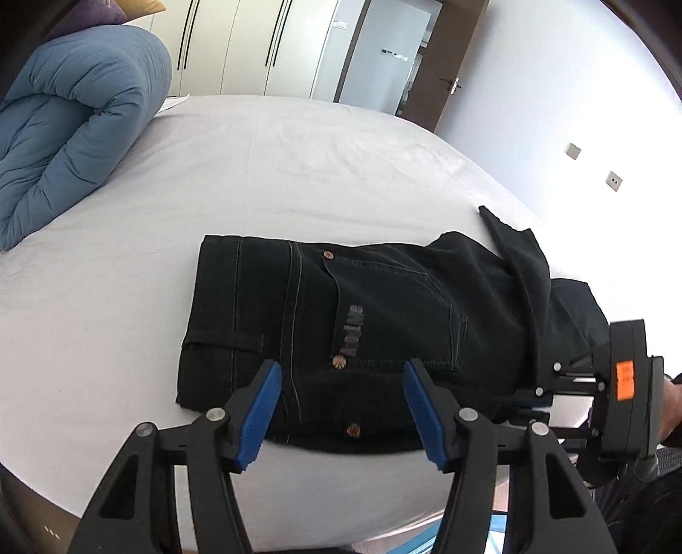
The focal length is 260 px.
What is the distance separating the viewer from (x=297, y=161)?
0.45m

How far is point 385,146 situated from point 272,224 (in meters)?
0.55

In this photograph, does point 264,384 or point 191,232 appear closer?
point 264,384

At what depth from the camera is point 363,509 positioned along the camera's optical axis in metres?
0.13

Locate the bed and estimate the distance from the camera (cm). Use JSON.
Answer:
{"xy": [277, 171], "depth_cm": 40.7}

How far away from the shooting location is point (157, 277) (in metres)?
0.21

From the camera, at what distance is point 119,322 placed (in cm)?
16.6

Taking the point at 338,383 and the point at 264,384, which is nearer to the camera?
the point at 264,384

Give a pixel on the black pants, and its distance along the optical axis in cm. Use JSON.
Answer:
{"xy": [362, 315], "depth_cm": 19.6}

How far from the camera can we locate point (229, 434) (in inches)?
2.81

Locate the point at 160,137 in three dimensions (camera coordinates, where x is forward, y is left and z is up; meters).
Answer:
(0.450, 0.445, 0.382)

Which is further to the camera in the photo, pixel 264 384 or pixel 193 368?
pixel 193 368

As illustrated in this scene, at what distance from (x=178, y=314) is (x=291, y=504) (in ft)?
0.56

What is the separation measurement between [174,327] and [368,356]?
15.8cm

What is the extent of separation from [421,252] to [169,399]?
28.4 centimetres

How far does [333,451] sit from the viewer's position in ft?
0.53

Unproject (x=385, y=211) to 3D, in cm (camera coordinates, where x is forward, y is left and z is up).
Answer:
(39.5, -7.3, 12.6)

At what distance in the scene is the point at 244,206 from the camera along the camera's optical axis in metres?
0.32

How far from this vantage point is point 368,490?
143 millimetres
